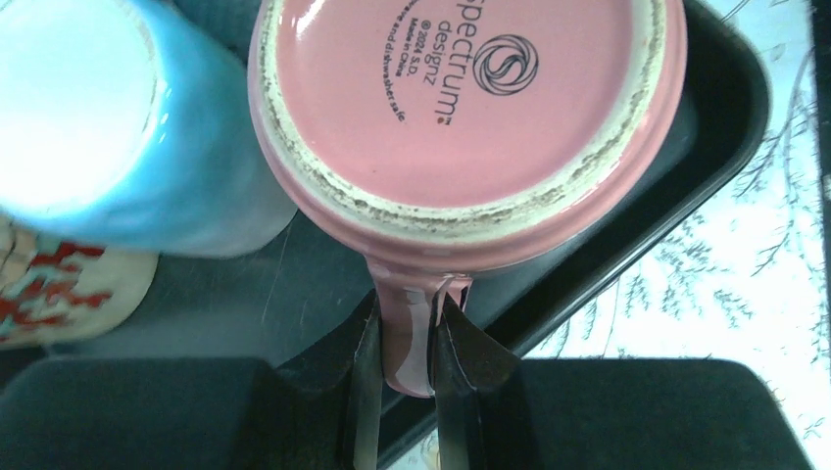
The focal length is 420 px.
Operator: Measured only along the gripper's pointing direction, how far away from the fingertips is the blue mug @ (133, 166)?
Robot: 0.4in
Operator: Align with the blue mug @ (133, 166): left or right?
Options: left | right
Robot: left
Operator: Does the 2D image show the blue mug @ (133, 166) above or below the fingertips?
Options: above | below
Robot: above
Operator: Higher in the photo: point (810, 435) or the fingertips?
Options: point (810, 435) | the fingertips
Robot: the fingertips
